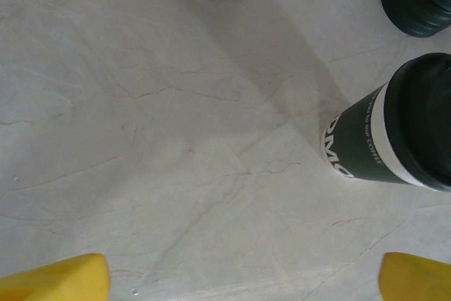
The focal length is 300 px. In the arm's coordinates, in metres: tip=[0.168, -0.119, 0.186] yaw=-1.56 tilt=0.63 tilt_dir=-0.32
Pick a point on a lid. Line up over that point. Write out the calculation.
Lid: at (446, 113)
Where the gripper would land: (195, 224)
Gap right in the image ~ 0.130 m
Gap up in the image ~ 0.069 m
Image right, in the arm's axes = (cos(yaw), sin(yaw)) = (cos(-1.56), sin(-1.56)) = (0.011, -1.000)
Image up, in the arm's axes = (-sin(yaw), cos(yaw)) = (1.000, 0.011)
Move = gap right * image right + gap up * image up = 0.130 * (0.011, -1.000) + 0.069 * (1.000, 0.011) = (0.070, -0.129) m
Goal = tip + move = (0.168, -0.119) + (0.070, -0.129) = (0.238, -0.248) m
Length of the move = sqrt(0.070**2 + (-0.129)**2) = 0.147 m
Already lined up (within 0.02 m)? 0.147 >= 0.02, so no
